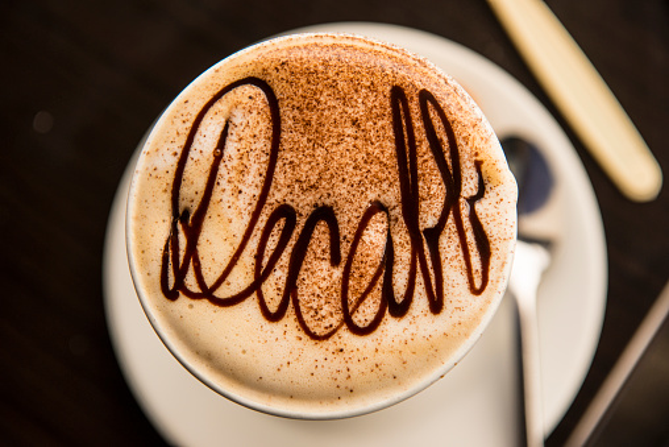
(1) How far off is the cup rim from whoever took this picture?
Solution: That's 194 mm.
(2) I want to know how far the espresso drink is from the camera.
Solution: About 199 mm from the camera.
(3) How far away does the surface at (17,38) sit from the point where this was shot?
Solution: About 251 mm from the camera.
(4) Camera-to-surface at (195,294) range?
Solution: The surface at (195,294) sits about 199 mm away.
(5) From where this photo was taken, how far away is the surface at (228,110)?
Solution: Somewhere near 202 mm.
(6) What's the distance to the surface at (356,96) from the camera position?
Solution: The camera is 203 mm from the surface at (356,96).
